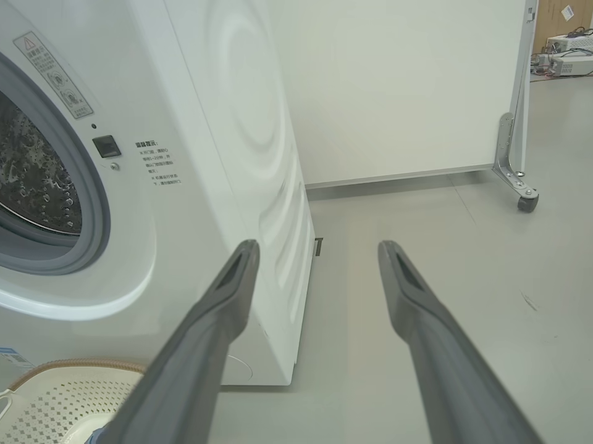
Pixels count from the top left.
The camera sees point (449, 150) at a depth of nine hundred fifty-two millimetres.
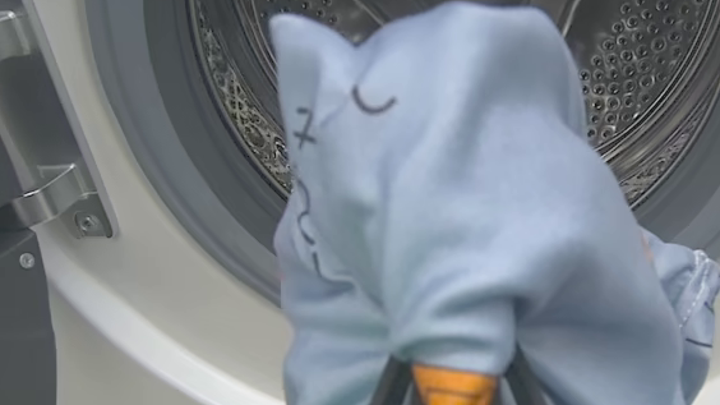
The camera sees point (3, 211) at a depth of three hundred fourteen millimetres.
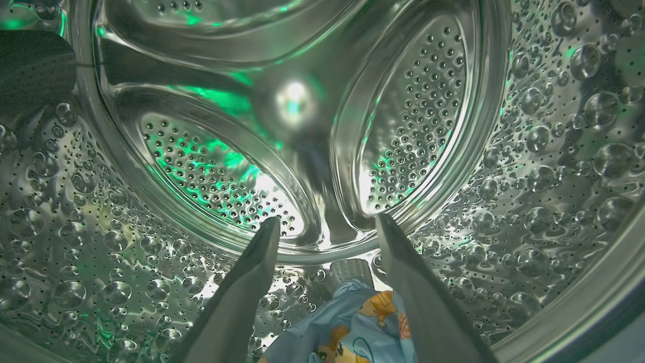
The camera sees point (490, 28) at a depth of two hundred fifty-nine millimetres.
